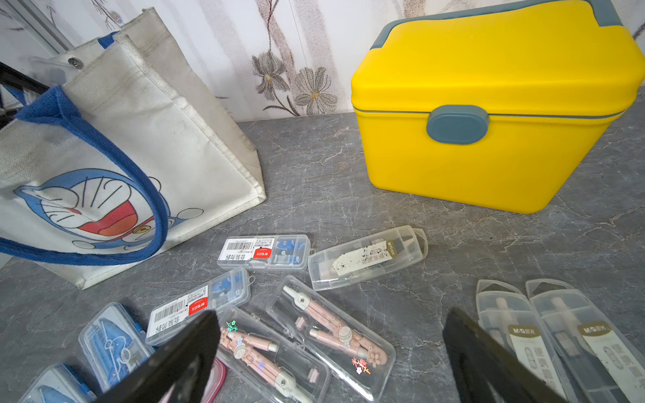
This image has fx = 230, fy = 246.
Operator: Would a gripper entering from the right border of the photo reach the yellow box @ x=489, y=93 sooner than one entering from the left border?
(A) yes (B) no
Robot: A
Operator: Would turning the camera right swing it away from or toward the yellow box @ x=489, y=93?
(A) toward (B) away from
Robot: A
